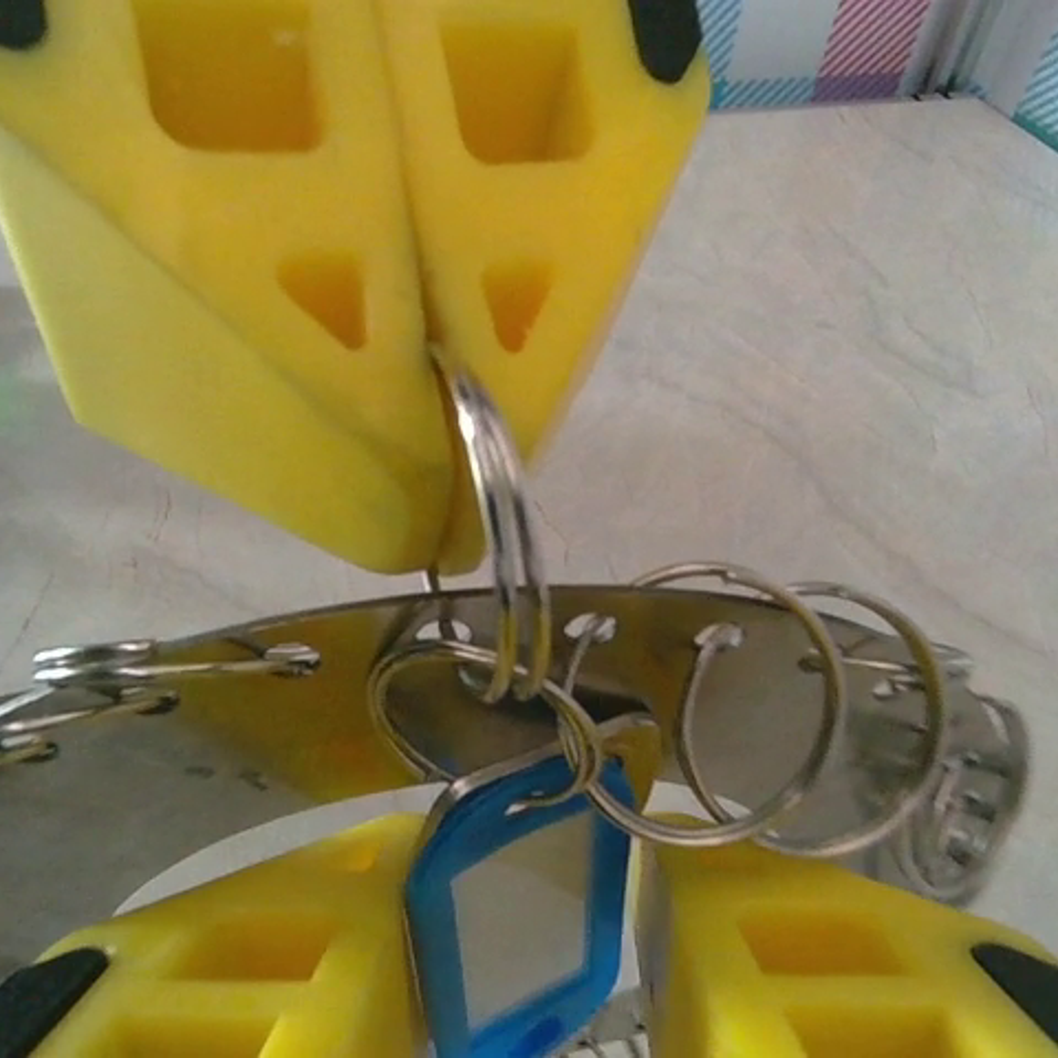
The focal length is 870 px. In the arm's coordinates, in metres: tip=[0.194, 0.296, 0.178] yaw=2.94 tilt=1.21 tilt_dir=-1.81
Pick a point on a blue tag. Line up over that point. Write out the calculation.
Blue tag: pixel (516, 909)
Spot straight below the gripper: (537, 858)
Gap right in the picture ≈ -0.003 m
Gap up in the picture ≈ -0.007 m
Picture right, in the arm's axes = (cos(yaw), sin(yaw)) = (cos(2.94), sin(2.94)) = (-0.980, 0.200)
Picture up, in the arm's axes = (-sin(yaw), cos(yaw)) = (-0.200, -0.980)
Move = gap right × picture right + gap up × picture up = -0.003 × (-0.980, 0.200) + (-0.007) × (-0.200, -0.980) = (0.004, 0.006) m
New position = tip + move = (0.194, 0.296) + (0.004, 0.006) = (0.198, 0.302) m
Distance to move = √(0.004² + 0.006²) = 0.007 m
Lined up before moving (within 0.02 m)? 0.007 < 0.02, so yes
